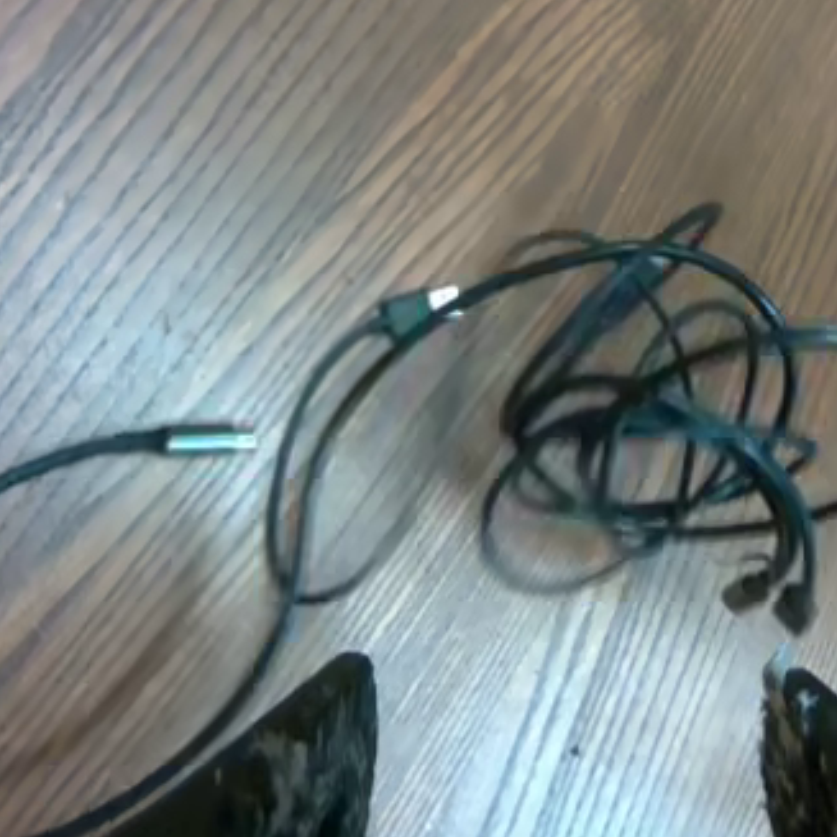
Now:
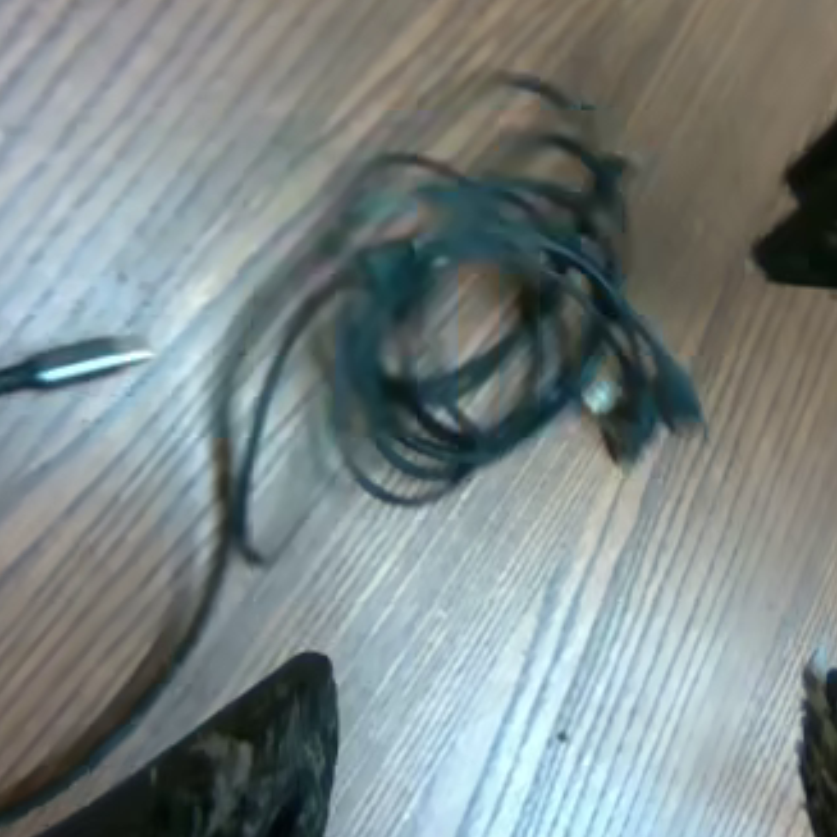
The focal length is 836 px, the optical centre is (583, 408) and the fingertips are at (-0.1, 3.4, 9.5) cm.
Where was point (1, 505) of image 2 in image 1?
[60, 536]
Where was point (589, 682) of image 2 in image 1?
[601, 696]
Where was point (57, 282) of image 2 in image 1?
[110, 333]
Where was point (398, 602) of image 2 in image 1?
[417, 625]
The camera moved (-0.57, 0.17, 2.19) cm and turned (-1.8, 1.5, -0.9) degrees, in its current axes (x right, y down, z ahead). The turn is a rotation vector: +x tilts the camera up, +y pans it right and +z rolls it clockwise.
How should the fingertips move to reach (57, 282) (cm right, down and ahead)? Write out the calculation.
In image 1: (110, 333)
Lens distortion: small, but the point shifts too little to triangulate reliably
Depth: about 24.6 cm
Right of the camera: about -15.7 cm
Down from the camera: about -3.8 cm
Offset = (right, down, depth) - fingertips = (-15.7, -3.8, 24.6) - (-0.1, 3.4, 9.5) = (-15.6, -7.2, 15.1) cm
Between the fingers? no
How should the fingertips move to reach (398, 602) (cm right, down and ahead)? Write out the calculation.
In image 1: (417, 625)
Lens distortion: small
Corrected for the turn = (417, 625) rotated by (1.8, -1.5, 0.9) degrees = (392, 596)
Parallax in x = 392 - 398 = -6 px, too small to triangulate
Depth: about 28.9 cm
Right of the camera = (x - centre x) * depth / focal length = (398 - 583) * 28.9 / 836 = -6.4 cm
Down from the camera = (y - centre y) * depth / focal length = (602 - 408) * 28.9 / 836 = 6.7 cm
Offset = (right, down, depth) - fingertips = (-6.4, 6.7, 28.9) - (-0.1, 3.4, 9.5) = (-6.3, 3.3, 19.4) cm
Between the fingers? no
